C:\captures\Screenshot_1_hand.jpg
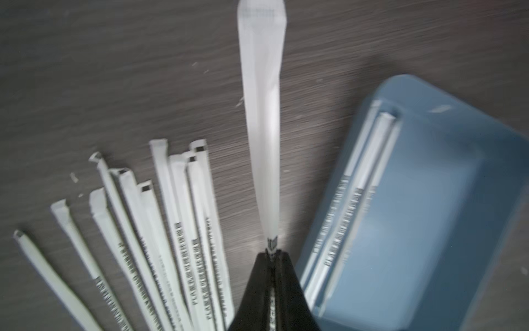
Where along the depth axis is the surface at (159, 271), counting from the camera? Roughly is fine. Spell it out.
one hundred ninety-seven millimetres
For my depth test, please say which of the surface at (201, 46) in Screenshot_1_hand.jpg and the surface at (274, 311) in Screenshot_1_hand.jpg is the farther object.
the surface at (201, 46) in Screenshot_1_hand.jpg
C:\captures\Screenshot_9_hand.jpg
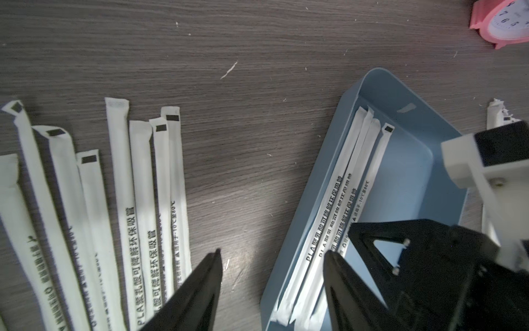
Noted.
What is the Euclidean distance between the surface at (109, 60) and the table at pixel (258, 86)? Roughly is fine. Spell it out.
one hundred twenty-three millimetres
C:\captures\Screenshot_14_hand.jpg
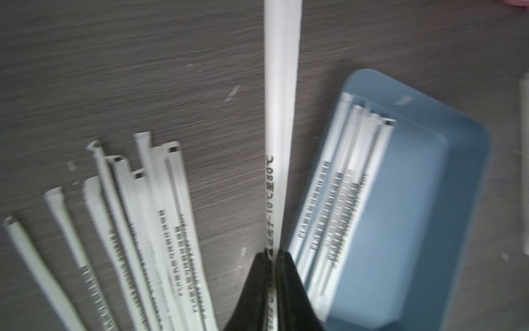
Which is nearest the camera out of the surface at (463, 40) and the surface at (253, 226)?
the surface at (253, 226)
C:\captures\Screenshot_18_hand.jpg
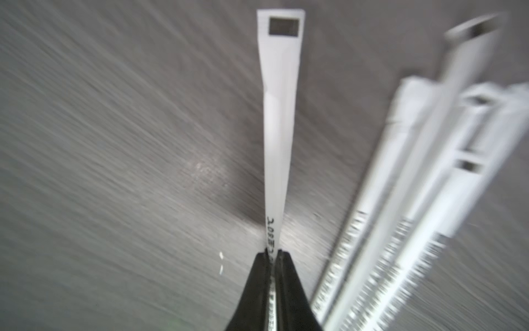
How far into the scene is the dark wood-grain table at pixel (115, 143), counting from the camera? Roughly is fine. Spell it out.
ninety-two millimetres
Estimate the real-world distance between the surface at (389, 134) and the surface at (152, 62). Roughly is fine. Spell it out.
one hundred twenty-one millimetres
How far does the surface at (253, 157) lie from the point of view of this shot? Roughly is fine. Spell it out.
ninety-nine millimetres
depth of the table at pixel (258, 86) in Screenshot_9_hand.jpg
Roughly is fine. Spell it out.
one hundred eighty-five millimetres
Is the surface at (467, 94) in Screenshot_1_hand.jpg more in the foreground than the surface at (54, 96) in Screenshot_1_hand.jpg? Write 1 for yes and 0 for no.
0
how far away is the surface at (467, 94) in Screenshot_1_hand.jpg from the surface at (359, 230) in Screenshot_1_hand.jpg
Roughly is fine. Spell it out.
one hundred ninety-five millimetres
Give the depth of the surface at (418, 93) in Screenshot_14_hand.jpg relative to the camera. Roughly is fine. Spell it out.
one hundred ninety-five millimetres
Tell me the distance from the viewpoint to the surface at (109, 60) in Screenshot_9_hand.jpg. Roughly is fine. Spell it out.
one hundred forty-eight millimetres
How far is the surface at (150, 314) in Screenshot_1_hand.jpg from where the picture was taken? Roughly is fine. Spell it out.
two hundred one millimetres
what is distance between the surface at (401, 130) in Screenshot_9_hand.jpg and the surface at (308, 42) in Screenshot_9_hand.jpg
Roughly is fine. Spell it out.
one hundred fifty-five millimetres
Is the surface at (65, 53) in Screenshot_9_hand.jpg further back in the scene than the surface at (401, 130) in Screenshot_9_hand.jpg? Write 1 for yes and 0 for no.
0
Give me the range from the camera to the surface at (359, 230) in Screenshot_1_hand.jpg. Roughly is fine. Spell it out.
two hundred eight millimetres
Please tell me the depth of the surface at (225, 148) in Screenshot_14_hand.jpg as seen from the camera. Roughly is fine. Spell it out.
two hundred fourteen millimetres
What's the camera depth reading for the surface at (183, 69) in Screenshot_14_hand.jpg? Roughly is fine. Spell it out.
two hundred twelve millimetres
